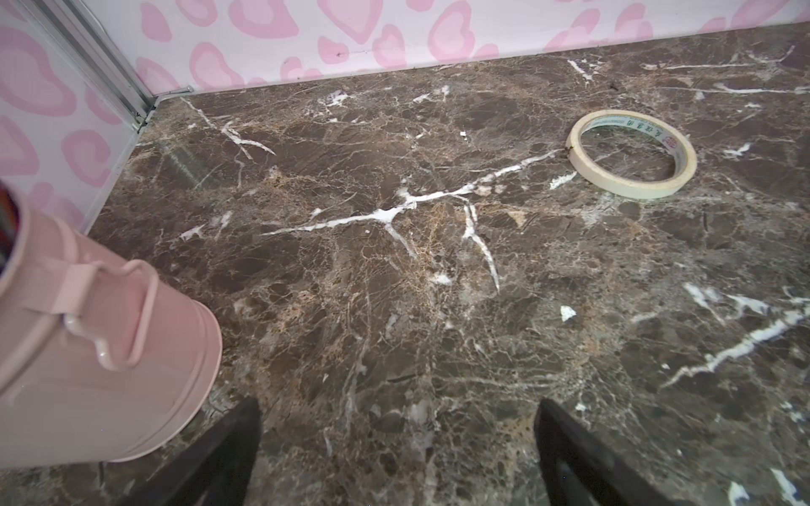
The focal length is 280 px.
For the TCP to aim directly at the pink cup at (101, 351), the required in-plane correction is 11.4 cm to the left and 0.7 cm up.
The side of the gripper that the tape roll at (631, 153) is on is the right.
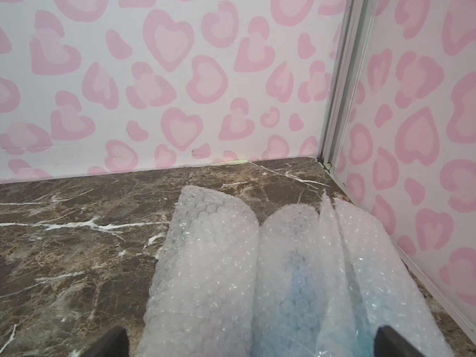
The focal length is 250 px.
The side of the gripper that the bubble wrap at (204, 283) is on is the left.
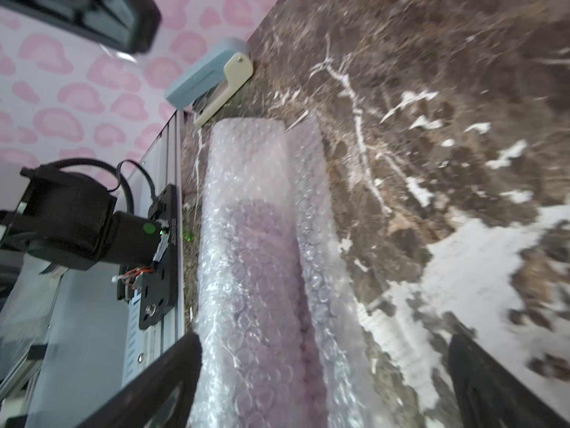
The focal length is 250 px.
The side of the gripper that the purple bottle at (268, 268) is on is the left.
